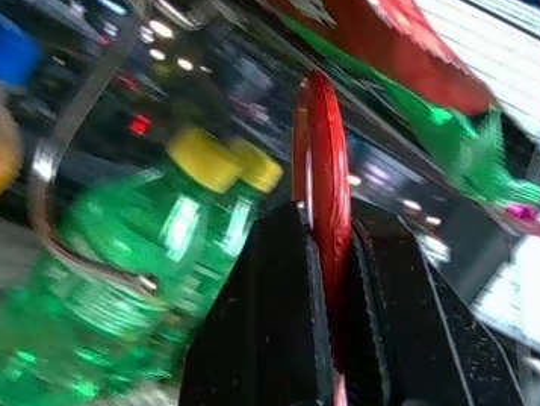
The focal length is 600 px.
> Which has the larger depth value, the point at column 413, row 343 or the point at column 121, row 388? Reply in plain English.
The point at column 121, row 388 is further away.
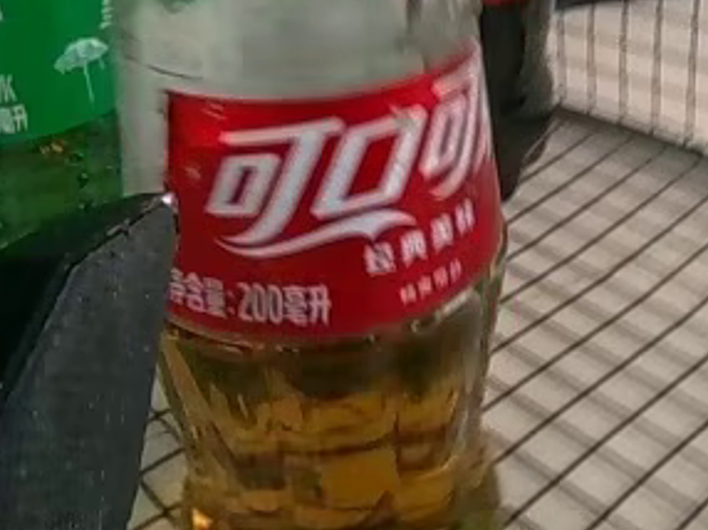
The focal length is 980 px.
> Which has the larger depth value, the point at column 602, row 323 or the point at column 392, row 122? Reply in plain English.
The point at column 602, row 323 is further away.
